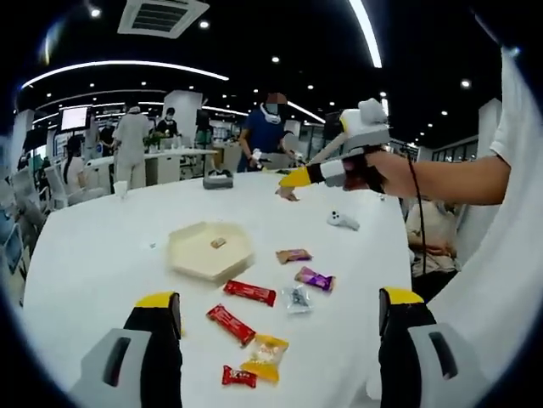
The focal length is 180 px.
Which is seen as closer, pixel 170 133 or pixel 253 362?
pixel 253 362

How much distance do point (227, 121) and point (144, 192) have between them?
5.825m

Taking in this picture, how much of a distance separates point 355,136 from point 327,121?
86.90 inches

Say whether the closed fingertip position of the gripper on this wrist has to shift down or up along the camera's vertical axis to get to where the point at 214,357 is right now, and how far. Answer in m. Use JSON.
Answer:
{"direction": "down", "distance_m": 0.158}

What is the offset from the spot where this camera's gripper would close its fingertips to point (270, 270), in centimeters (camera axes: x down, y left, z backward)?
(8.8, 1.1, -26.3)

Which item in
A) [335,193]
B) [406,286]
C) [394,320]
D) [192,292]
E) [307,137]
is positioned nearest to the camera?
[394,320]

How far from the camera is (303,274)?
0.369 metres

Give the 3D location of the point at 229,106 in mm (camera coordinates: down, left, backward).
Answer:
(-3554, 1628, -5389)

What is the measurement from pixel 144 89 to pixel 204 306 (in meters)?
6.200

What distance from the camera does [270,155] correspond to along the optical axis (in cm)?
161.2

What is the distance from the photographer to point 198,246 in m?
0.420

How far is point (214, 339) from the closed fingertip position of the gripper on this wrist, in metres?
0.190

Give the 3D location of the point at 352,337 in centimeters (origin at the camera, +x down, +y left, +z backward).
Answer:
(21.8, -13.0, -23.0)

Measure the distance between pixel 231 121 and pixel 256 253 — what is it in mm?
6254

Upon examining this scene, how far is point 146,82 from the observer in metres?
3.133

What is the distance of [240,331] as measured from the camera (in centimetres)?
21.9

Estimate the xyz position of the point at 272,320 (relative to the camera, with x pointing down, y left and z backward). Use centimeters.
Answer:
(18.8, 0.6, -26.1)

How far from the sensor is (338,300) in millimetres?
316

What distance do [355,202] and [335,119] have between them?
1396mm

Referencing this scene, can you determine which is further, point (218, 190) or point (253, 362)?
point (218, 190)

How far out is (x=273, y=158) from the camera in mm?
1650

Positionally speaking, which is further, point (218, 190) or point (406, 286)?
point (218, 190)

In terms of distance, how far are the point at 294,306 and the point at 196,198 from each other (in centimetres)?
63.2

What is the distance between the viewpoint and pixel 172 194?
2.448 feet

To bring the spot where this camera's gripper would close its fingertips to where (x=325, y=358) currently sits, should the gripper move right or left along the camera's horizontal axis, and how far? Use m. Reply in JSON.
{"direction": "right", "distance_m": 0.077}

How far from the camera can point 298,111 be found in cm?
536.2

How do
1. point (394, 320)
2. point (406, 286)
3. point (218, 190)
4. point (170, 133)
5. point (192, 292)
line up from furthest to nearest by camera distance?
point (170, 133) → point (218, 190) → point (406, 286) → point (192, 292) → point (394, 320)
